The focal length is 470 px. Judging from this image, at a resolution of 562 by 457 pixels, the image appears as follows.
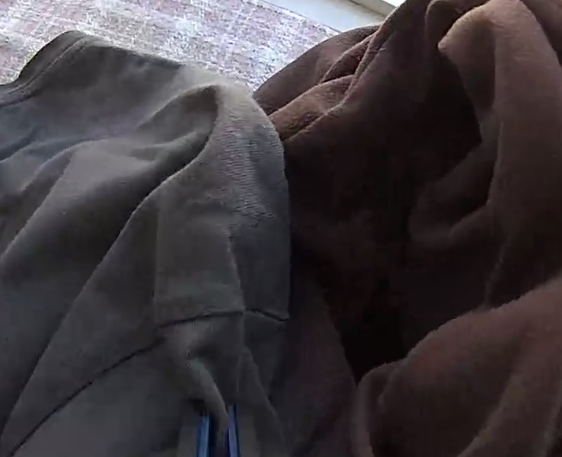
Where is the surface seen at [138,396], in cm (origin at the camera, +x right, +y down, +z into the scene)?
(-3.2, 3.8, 9.8)

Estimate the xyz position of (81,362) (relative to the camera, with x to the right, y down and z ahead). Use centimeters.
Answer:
(-4.8, 3.2, 10.3)

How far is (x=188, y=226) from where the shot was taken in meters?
0.11

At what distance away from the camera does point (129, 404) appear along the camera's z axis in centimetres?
9.7

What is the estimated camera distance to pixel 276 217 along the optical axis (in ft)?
0.40

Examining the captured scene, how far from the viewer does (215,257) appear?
0.11 metres

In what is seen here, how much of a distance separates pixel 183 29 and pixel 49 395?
14.5 centimetres

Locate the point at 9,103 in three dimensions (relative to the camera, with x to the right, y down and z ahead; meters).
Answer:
(-0.116, -0.059, 0.177)

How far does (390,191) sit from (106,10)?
0.452 feet

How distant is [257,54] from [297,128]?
56mm

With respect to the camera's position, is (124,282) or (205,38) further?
(205,38)

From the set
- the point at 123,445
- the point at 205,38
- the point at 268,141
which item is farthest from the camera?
the point at 205,38

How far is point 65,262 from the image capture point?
0.12 metres

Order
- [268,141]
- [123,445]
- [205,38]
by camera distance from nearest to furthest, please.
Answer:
[123,445] < [268,141] < [205,38]

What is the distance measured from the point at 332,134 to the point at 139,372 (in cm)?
8.3

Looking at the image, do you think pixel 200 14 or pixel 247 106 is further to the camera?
pixel 200 14

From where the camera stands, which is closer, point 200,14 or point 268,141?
point 268,141

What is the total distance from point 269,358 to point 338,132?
0.215 ft

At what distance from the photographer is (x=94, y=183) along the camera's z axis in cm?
12.8

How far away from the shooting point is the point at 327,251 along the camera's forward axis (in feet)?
0.46

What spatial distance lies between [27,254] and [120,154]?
1.64 inches

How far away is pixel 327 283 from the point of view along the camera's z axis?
5.58 inches

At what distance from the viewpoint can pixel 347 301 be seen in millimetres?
142
